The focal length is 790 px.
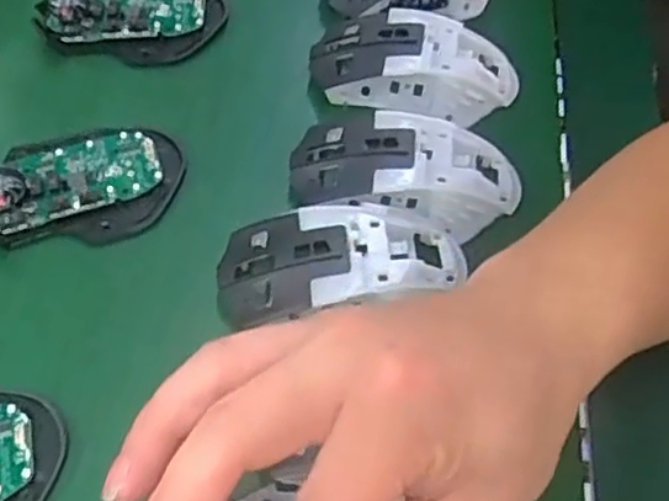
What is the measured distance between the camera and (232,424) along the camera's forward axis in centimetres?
22.5

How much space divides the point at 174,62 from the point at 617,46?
1.120 feet

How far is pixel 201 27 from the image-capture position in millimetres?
476

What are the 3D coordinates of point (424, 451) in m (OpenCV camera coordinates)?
(0.024, 0.055, 0.223)

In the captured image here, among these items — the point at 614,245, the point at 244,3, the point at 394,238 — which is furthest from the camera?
the point at 244,3

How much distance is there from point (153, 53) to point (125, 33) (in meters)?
0.023

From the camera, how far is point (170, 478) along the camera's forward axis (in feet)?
0.736

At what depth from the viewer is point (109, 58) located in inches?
18.32

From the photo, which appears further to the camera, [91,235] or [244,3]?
[244,3]

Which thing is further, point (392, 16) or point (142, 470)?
point (392, 16)

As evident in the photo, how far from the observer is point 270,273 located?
1.195ft

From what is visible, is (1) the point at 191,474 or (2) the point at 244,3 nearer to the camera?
(1) the point at 191,474

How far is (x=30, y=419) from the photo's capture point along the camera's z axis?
0.344 meters

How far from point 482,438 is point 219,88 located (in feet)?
0.973

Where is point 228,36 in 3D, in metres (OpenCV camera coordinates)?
(-0.067, -0.134, 0.483)

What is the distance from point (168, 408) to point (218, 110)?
0.251 m

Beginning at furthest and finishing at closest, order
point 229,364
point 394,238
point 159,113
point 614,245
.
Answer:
point 159,113
point 394,238
point 614,245
point 229,364

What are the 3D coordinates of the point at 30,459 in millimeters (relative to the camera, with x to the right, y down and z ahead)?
(-133, 92, 335)

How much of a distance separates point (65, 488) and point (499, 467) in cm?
19.5

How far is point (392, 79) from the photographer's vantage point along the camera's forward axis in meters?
0.433

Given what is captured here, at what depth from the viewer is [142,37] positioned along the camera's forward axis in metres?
0.470

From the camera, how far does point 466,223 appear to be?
1.321ft

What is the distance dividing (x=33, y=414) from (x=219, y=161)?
168 mm
